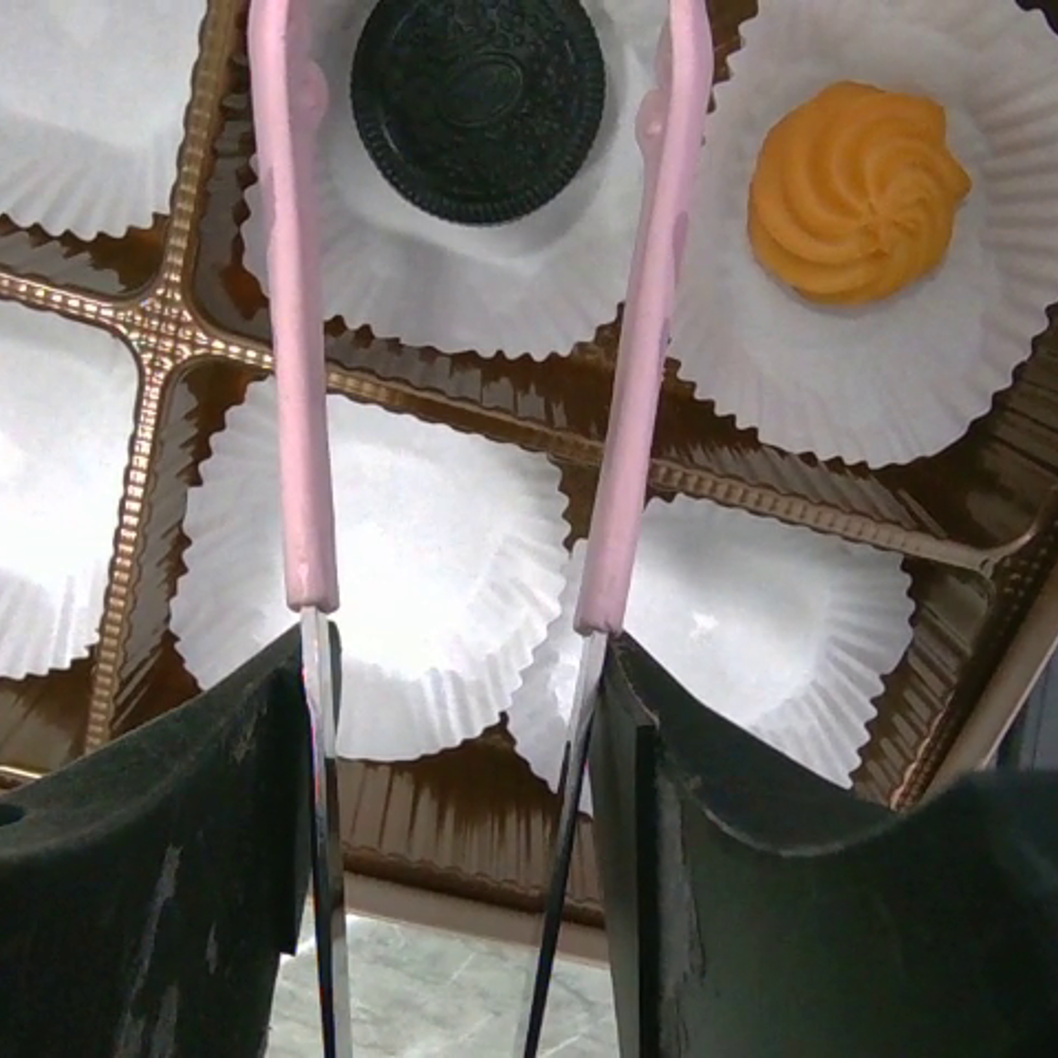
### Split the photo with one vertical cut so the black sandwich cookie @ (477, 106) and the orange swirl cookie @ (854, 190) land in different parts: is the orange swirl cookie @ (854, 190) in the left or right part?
Right.

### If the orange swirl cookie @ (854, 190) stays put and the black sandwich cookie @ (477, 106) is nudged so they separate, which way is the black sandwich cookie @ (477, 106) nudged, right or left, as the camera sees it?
Left.

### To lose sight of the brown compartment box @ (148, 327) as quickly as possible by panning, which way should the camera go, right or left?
Right.

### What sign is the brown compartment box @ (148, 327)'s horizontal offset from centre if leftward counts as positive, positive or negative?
Positive.

